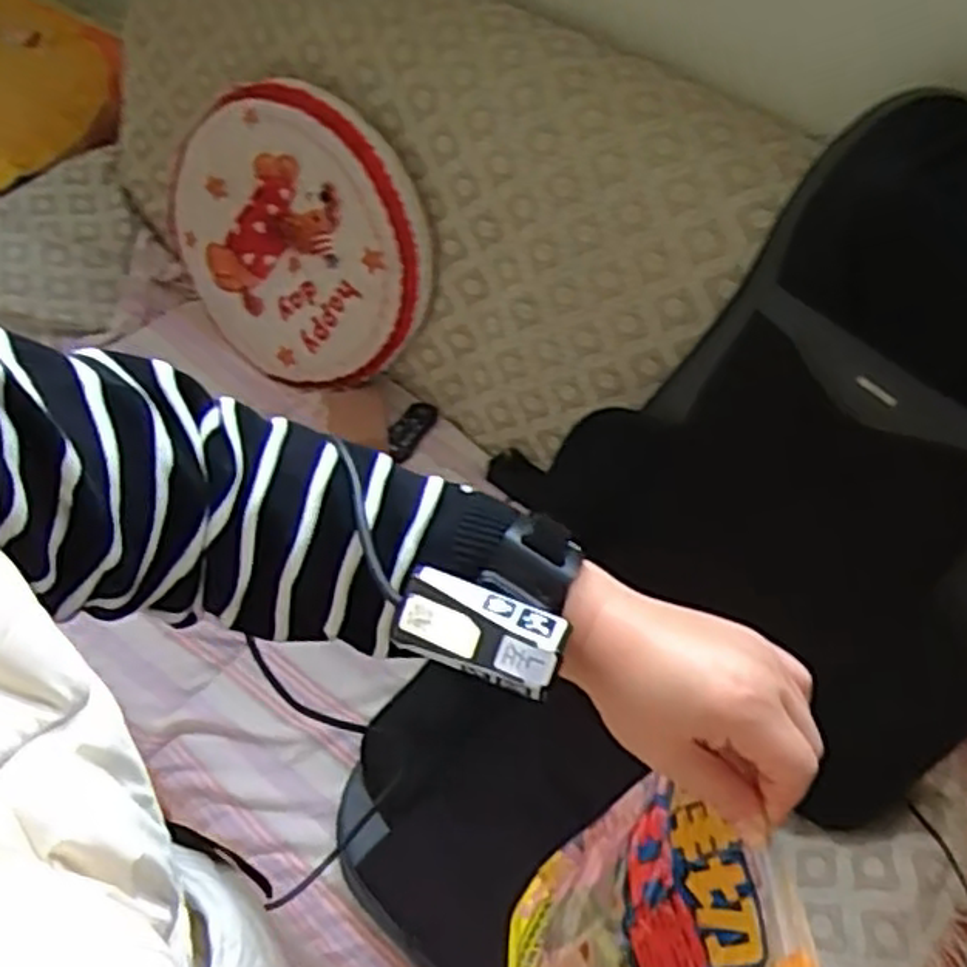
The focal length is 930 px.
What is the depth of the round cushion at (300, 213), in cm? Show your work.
Endpoints: (300, 81), (302, 388)
Real size ≈ 39.6 cm
Apparent size = √((302 - 300)² + (388 - 81)²) = 307 px
Distance = focal length · real size / apparent size = 930 · 39.6 / 307 = 120.0 cm
